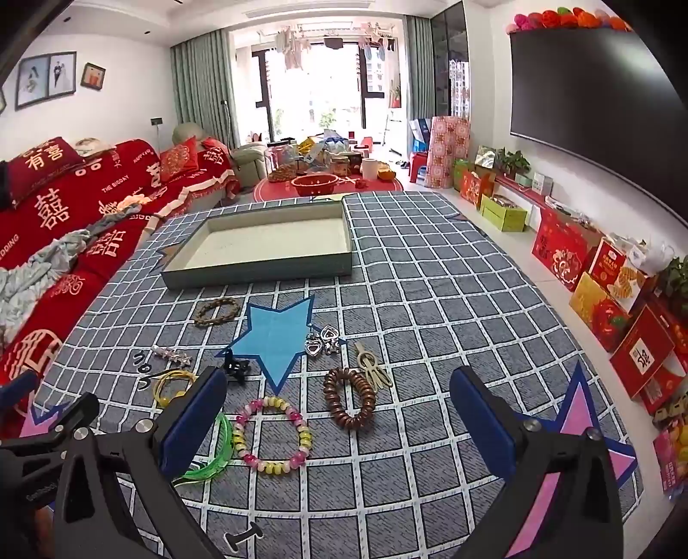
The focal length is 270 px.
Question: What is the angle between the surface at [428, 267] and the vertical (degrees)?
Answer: 90

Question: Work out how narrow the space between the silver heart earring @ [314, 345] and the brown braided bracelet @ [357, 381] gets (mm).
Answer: 32

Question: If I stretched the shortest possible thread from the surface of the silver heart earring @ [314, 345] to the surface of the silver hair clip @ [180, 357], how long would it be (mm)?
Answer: 129

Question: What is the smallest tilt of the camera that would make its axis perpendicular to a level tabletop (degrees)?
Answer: 54

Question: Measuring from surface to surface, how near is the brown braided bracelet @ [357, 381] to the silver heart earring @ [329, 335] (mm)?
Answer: 31

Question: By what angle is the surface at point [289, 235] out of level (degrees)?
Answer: 2

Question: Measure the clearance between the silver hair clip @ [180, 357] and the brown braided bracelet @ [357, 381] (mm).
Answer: 151

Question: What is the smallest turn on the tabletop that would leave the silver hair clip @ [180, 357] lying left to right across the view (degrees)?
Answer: 7

